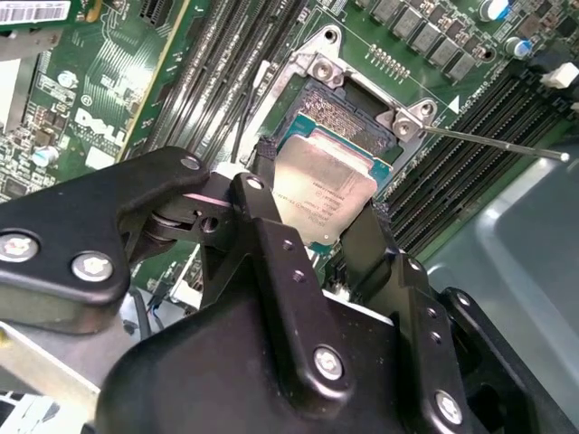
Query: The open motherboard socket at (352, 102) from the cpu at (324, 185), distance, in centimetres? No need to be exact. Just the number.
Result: 5
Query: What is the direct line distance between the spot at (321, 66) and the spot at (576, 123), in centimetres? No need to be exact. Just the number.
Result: 12
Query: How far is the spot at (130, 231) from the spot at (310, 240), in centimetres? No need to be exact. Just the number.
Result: 9
